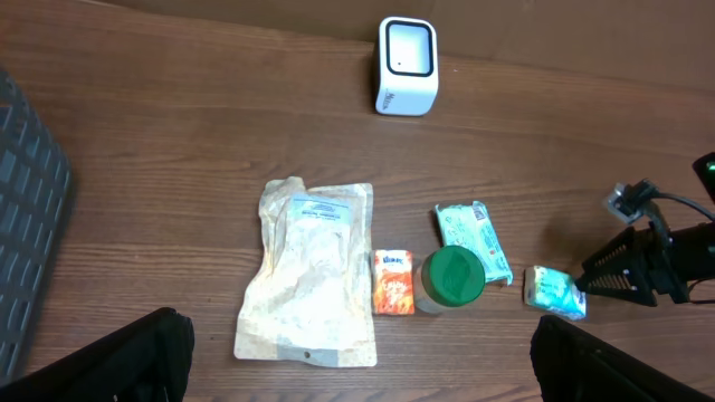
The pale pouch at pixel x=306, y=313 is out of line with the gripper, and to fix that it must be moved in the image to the right.
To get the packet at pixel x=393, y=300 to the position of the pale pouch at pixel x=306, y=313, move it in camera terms 0.10 metres to the left, 0.01 metres down and 0.02 metres back.
